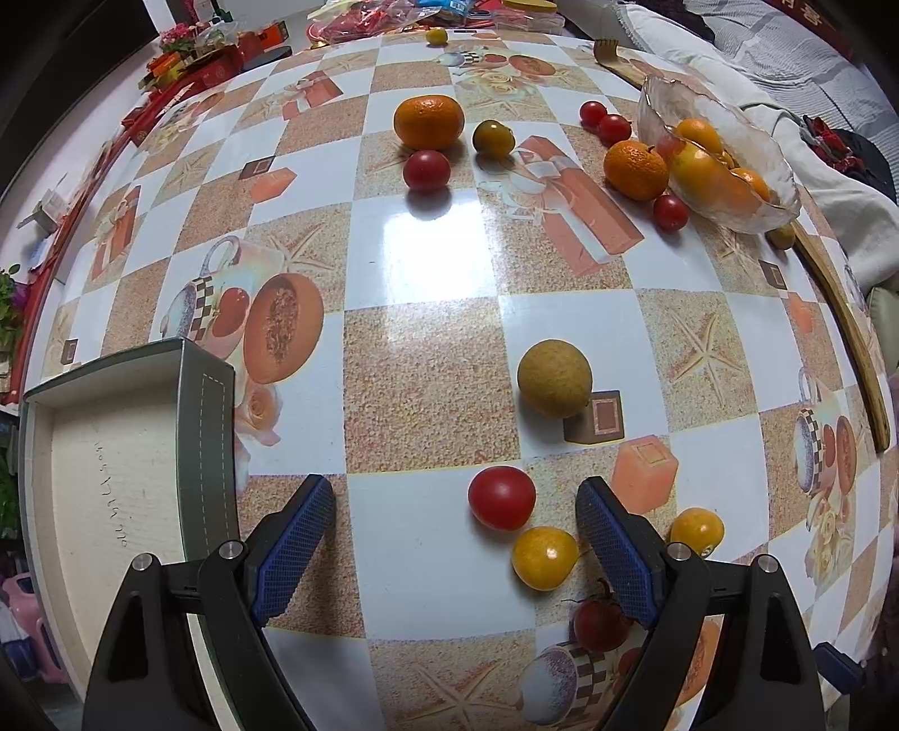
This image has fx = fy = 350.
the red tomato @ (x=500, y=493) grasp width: 0.8 inches
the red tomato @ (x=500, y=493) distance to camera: 4.0 inches
